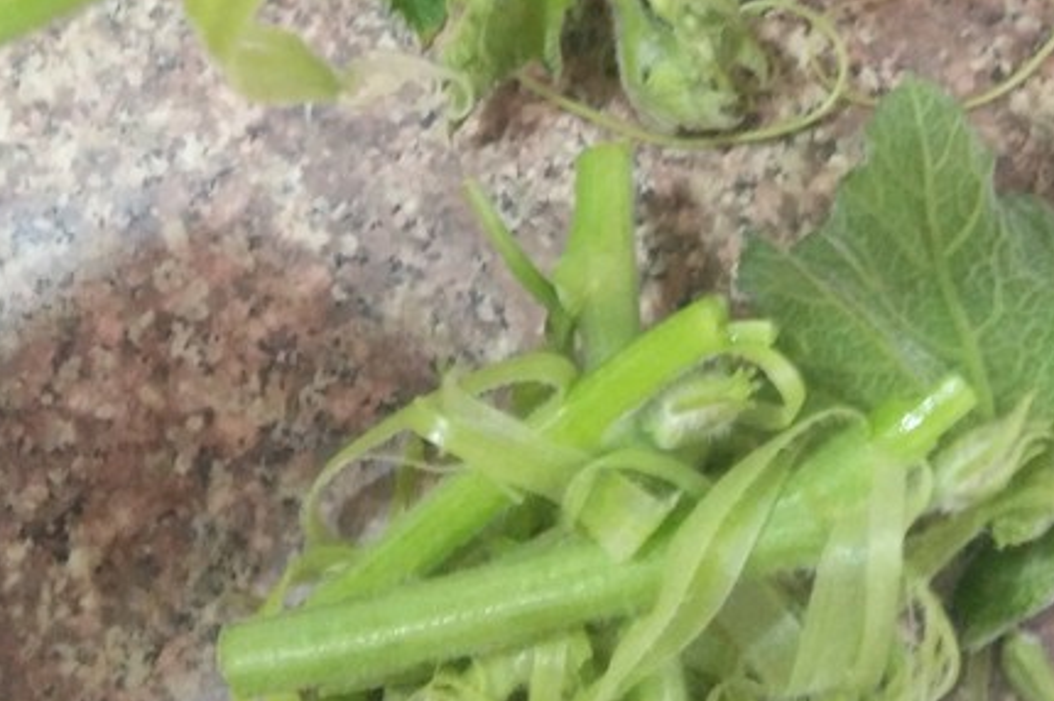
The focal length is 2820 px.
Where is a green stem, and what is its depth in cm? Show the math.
Pixel: (550, 579)
Edge pixels: (234, 689), (969, 403)
Size in the image = sqrt((969 - 234)^2 + (689 - 403)^2) = 789 px
True size: about 13.0 cm
Distance = focal length * true size / size in the image = 2820 * 13.0 / 789 = 46.5 cm
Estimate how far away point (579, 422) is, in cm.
47.3
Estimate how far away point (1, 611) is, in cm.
51.8
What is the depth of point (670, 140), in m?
0.528
